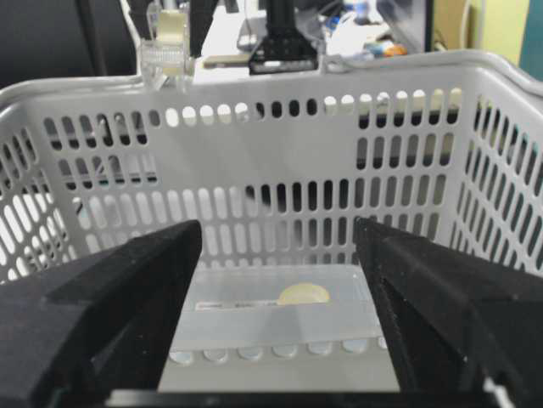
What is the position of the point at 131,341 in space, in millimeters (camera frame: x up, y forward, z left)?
(-29, 123, 30)

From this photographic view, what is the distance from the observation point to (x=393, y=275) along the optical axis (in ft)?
0.400

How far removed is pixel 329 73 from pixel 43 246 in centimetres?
25.5

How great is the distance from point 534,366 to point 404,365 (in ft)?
0.146

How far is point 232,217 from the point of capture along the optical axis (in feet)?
1.543

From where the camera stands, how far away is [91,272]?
10.2 centimetres

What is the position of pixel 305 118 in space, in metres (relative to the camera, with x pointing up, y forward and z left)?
(0.071, 0.423, -0.029)

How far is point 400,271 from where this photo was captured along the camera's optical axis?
0.116m

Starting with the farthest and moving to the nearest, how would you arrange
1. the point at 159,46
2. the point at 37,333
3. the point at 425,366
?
the point at 159,46, the point at 425,366, the point at 37,333

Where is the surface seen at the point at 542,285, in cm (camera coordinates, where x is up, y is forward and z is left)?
(-1.2, 9.3, -4.6)

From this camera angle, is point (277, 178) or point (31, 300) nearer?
point (31, 300)

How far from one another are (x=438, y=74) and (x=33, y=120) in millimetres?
310

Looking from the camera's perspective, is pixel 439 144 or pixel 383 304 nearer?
pixel 383 304

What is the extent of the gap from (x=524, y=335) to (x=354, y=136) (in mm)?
362

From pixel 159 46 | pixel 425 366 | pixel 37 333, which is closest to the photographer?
pixel 37 333

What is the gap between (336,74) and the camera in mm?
413

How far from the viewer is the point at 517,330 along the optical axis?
0.079 metres

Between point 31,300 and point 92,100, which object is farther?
point 92,100

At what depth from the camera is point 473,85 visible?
0.412 metres

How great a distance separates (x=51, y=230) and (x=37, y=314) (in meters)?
0.382

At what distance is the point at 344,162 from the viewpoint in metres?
0.439

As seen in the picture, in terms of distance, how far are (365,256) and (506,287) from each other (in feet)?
0.188

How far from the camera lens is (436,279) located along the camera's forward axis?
9.8 cm
